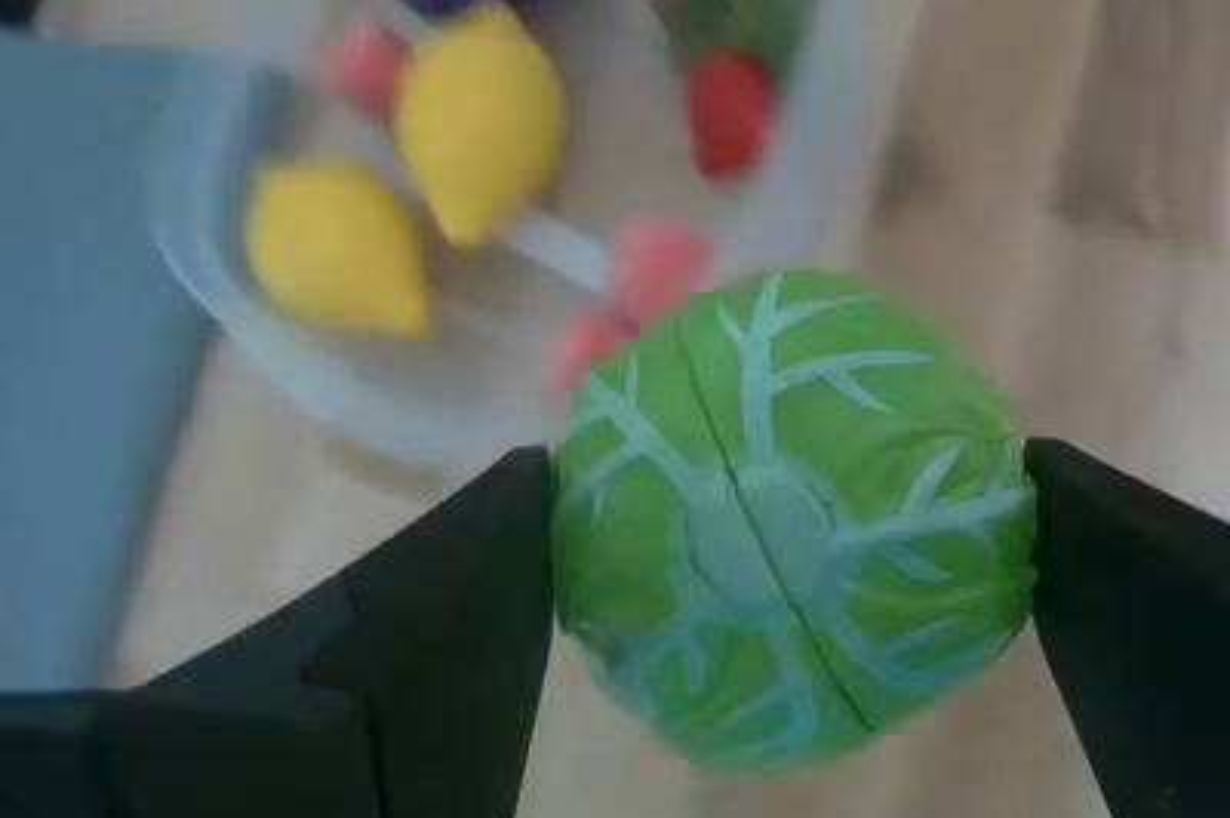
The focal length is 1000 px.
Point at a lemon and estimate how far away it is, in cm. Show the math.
Pixel: (330, 226)
Edges: (247, 249), (419, 249)
Size in the image = 419 - 247 = 172 px
Physical size: about 4.5 cm
Depth = focal length * physical size / size in the image = 1000 * 4.5 / 172 = 26.2 cm
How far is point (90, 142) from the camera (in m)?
0.318
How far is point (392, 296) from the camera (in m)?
0.258
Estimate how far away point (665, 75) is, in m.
0.280
